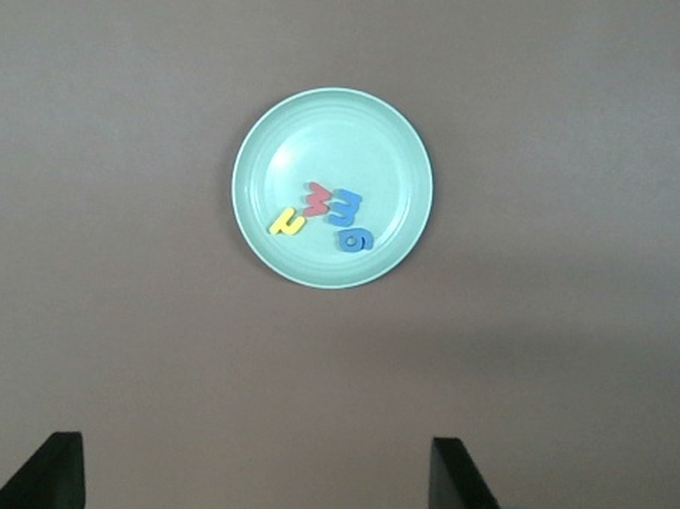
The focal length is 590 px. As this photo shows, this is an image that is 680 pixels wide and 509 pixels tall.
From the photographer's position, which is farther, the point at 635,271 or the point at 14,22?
the point at 635,271

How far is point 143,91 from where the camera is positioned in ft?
1.933

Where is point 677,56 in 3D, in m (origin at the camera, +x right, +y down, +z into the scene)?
(0.340, -0.200, 0.615)

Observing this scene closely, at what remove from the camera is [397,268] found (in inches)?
24.76

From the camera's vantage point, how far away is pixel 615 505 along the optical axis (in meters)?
0.679

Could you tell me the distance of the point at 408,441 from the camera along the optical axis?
0.656 metres

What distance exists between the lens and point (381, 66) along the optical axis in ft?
1.967

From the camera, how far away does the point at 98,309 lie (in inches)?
24.30

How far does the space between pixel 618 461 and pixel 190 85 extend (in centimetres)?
61.3

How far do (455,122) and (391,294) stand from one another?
19.0 cm

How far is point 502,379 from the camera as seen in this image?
0.651m

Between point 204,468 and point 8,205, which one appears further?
point 204,468

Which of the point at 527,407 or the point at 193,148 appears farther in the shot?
the point at 527,407

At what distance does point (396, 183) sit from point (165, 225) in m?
0.245

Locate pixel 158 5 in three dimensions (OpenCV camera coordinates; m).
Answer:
(-0.183, -0.253, 0.579)

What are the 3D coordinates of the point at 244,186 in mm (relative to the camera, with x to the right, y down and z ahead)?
(-97, -69, 591)

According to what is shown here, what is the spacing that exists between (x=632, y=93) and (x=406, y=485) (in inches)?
18.83

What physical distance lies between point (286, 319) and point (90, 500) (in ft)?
1.004

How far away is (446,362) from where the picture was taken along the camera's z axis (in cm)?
64.6

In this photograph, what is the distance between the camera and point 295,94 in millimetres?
601

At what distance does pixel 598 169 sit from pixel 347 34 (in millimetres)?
293
